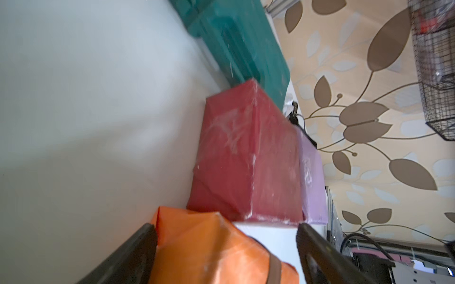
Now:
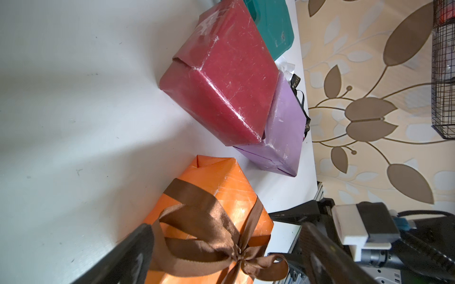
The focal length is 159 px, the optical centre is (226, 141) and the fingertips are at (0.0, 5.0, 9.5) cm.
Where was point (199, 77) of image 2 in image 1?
[251, 221]
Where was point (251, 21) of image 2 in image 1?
[270, 103]
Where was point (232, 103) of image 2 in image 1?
[279, 217]
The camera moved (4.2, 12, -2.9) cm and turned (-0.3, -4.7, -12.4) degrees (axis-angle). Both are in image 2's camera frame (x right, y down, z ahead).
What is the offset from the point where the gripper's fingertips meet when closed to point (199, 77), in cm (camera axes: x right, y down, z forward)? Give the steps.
In image 1: (251, 221)
Lens distortion: small
Corrected for the turn = (251, 221) rotated by (0.3, 4.7, 12.4) degrees = (246, 226)
Disparity in y = 226 - 77 = 149 px
Pixels from centre = 226 - 141 = 85 px
Depth = (focal length * move down - pixels from centre * move ahead) / disparity = (159 * 12 - 85 * (-2.9)) / 149 = (1908 - (-246.5)) / 149 = 2154.5 / 149 = 14.5 cm
Right of the camera ~ -2.5 cm
Down from the camera ~ -5.5 cm
From the fingertips = (right, down, depth) - fingertips = (-2.5, -5.5, 14.5) - (0.0, 5.0, 9.5) = (-2.5, -10.5, 5.0) cm
Is that point where the fingertips would close? no
